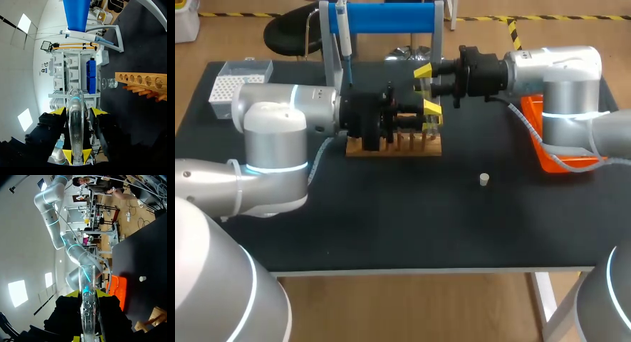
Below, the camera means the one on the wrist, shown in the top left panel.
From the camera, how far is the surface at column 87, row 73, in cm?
226.2 centimetres
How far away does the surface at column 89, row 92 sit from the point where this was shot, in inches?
76.7 inches
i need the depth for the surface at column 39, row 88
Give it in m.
2.329 metres
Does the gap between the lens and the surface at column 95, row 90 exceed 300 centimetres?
No
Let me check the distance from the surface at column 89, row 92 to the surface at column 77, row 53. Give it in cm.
118.9 centimetres
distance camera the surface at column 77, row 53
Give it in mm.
2066 millimetres
